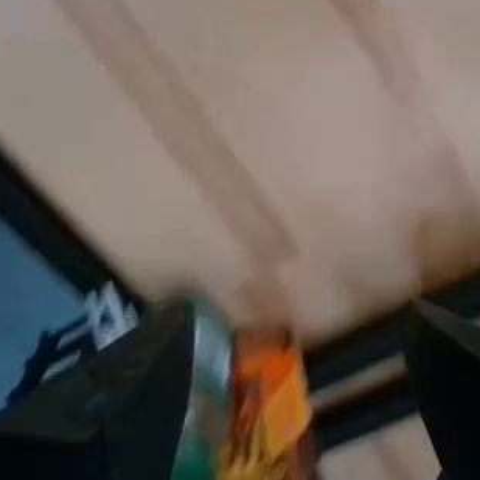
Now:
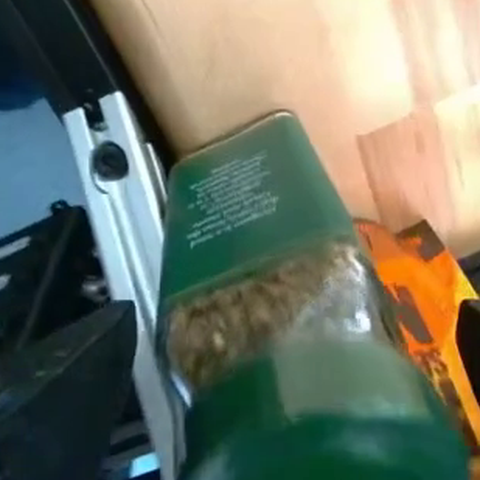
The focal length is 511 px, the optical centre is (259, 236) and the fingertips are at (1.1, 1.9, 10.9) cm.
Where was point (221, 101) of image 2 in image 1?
[156, 274]
